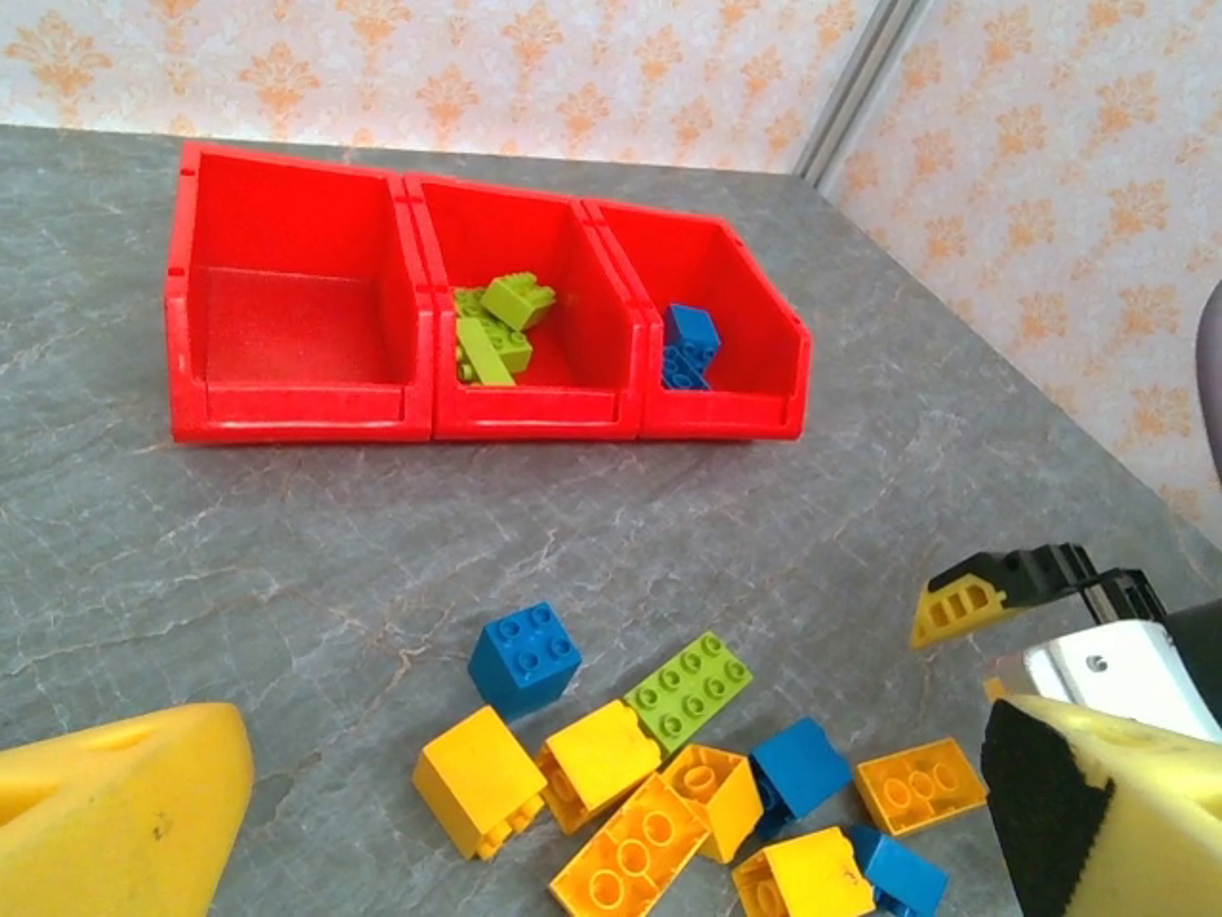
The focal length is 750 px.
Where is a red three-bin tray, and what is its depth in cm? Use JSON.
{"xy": [296, 411], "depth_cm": 36.3}
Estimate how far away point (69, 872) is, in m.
0.07
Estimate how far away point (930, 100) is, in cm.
82.3
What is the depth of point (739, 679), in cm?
35.6
